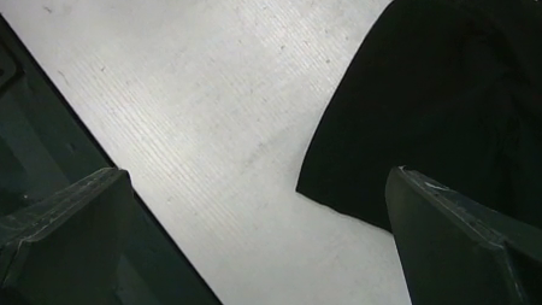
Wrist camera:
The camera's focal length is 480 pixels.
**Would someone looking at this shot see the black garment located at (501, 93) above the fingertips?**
Yes

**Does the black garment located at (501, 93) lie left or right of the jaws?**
right

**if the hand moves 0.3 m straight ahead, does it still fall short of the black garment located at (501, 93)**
No

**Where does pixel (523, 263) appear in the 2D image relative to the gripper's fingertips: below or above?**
Below

